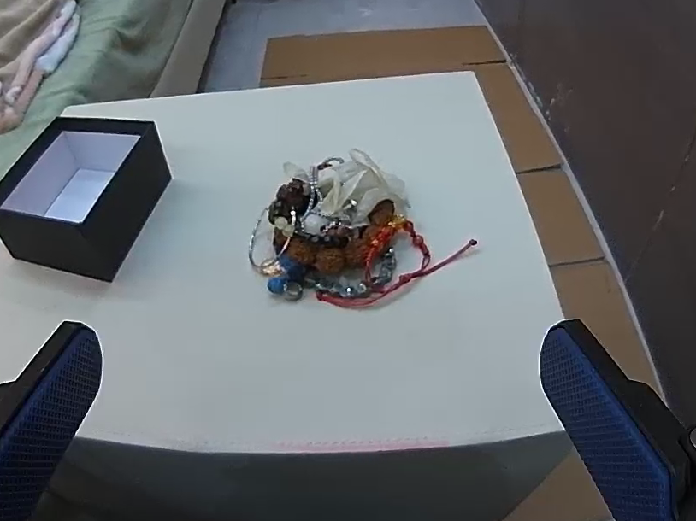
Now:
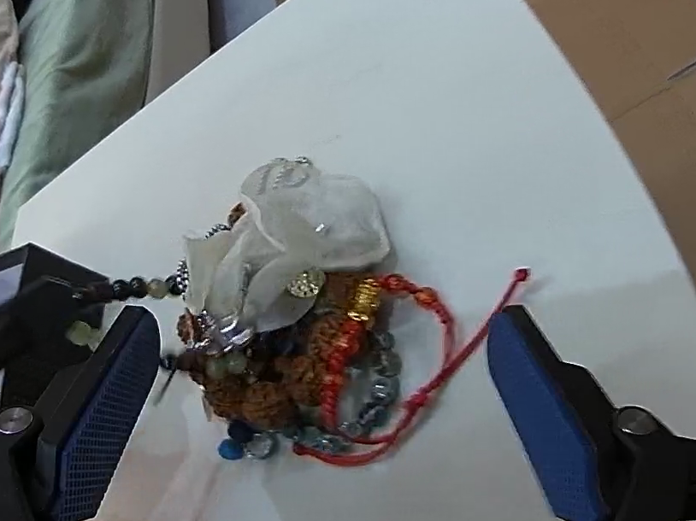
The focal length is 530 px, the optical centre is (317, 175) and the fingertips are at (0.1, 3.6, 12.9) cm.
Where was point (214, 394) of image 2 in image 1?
[293, 243]
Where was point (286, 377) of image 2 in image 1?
[348, 248]
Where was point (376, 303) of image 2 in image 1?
[396, 231]
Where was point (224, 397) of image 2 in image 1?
[305, 249]
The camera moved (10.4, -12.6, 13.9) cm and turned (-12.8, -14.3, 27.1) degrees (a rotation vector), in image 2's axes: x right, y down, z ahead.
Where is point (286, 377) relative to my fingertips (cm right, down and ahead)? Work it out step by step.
Match in image 1: (348, 248)
Lens distortion: small
With the camera's turn undone = (348, 248) rotated by (12.8, 14.3, -27.1) degrees = (484, 78)
Parallax in y = 78 - 377 = -299 px
Pixels from centre = 78 - 175 = -97 px
Depth = (focal length · move down - pixels from centre · move ahead) / parallax = (530 · (-12.6) - (-97) · 13.9) / (-299) = (-6678 - (-1348.3)) / (-299) = -5329.7 / (-299) = 17.8 cm
Right of the camera ≈ -1.1 cm
Down from the camera ≈ 7.2 cm
Offset = (right, down, depth) - fingertips = (-1.1, 7.2, 17.8) - (0.1, 3.6, 12.9) = (-1.2, 3.6, 4.9) cm
Between the fingers? no
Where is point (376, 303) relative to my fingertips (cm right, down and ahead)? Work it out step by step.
Match in image 1: (396, 231)
Lens distortion: small
With the camera's turn undone = (396, 231) rotated by (12.8, 14.3, -27.1) degrees = (526, 37)
Parallax in y = 37 - 303 = -266 px
Pixels from centre = 37 - 175 = -138 px
Depth = (focal length · move down - pixels from centre · move ahead) / parallax = (530 · (-12.6) - (-138) · 13.9) / (-266) = (-6678 - (-1918.2)) / (-266) = -4759.8 / (-266) = 17.9 cm
Right of the camera ≈ 2.0 cm
Down from the camera ≈ 4.5 cm
Offset = (right, down, depth) - fingertips = (2.0, 4.5, 17.9) - (0.1, 3.6, 12.9) = (1.9, 0.9, 5.0) cm
Between the fingers? no
